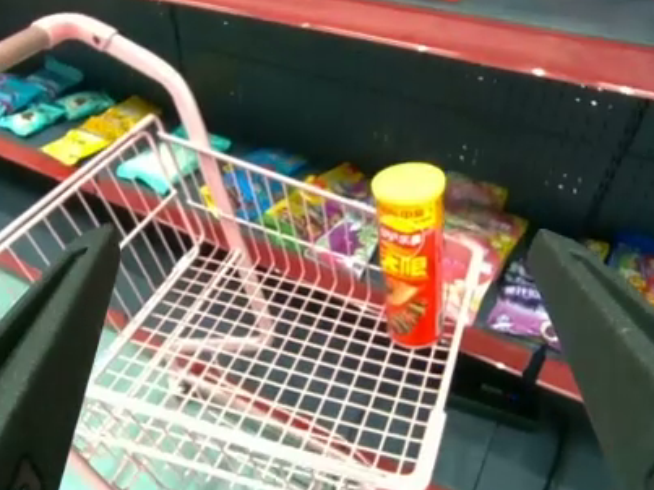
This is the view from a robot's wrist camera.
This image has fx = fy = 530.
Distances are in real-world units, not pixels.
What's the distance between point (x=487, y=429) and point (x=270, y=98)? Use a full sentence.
Measured point to point, point (x=487, y=429) and point (x=270, y=98) are 795 millimeters apart.

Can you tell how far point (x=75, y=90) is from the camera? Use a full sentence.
The distance from the camera to point (x=75, y=90) comes out to 1279 millimeters.

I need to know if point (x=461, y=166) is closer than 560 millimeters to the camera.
No.

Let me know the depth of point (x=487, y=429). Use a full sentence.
The z-distance from the camera to point (x=487, y=429) is 1075 millimeters.

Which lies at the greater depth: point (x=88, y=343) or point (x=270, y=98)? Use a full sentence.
Ranking point (x=88, y=343) and point (x=270, y=98) by depth, the farther comes out as point (x=270, y=98).

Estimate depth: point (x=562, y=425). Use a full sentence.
The distance from the camera to point (x=562, y=425) is 1081 millimeters.

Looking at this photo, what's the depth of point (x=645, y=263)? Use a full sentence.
Measured from the camera, point (x=645, y=263) is 835 millimeters away.

